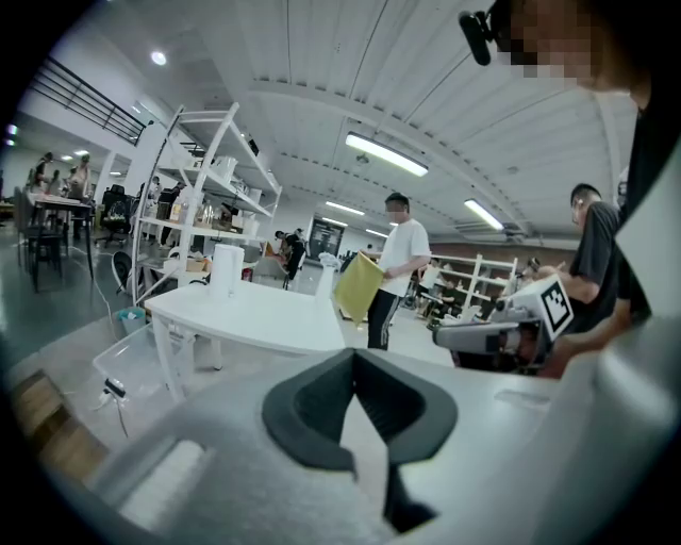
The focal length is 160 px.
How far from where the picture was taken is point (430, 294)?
3.797 metres

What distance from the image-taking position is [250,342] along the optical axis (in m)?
0.450

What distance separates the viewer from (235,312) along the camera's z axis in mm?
570

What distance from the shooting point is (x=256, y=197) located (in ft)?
8.677

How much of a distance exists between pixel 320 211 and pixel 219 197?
319.1 centimetres

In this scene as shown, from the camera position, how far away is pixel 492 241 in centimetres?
344.1

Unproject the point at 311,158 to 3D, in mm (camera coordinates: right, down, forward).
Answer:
(-764, -2350, 2938)

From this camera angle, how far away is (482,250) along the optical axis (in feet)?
12.082

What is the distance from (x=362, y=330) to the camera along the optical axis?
98.20 inches

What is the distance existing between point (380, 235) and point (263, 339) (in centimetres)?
488.3

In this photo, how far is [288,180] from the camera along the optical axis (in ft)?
14.230

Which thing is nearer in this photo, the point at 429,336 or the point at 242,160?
the point at 242,160

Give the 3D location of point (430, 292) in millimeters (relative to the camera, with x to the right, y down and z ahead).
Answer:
(2119, 580, 3828)

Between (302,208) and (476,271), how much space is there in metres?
5.426

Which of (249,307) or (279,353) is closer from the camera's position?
(279,353)

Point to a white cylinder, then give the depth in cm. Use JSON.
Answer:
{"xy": [226, 268], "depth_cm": 59.2}

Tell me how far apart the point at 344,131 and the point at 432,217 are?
3090mm

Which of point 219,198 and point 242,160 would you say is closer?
point 242,160
